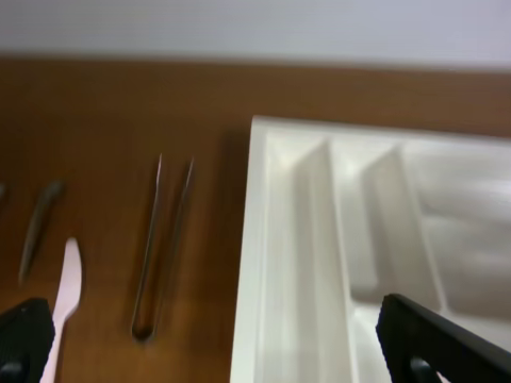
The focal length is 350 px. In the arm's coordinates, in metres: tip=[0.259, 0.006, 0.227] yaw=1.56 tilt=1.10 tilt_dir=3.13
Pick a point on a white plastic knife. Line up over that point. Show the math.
White plastic knife: at (67, 293)
Where the gripper would land: below the image
Gap right in the image: about -0.145 m
Gap up in the image: about 0.092 m
Image right, in the arm's axes = (cos(yaw), sin(yaw)) = (cos(1.56), sin(1.56)) = (0.011, 1.000)
Image up, in the arm's axes = (-sin(yaw), cos(yaw)) = (-1.000, 0.011)
Move = gap right * image right + gap up * image up = -0.145 * (0.011, 1.000) + 0.092 * (-1.000, 0.011) = (-0.094, -0.144) m
Target = tip + move = (0.259, 0.006) + (-0.094, -0.144) = (0.165, -0.138) m
Length of the move = sqrt((-0.094)^2 + (-0.144)^2) = 0.172 m
Lined up before moving (within 0.02 m)? 0.172 >= 0.02, so no
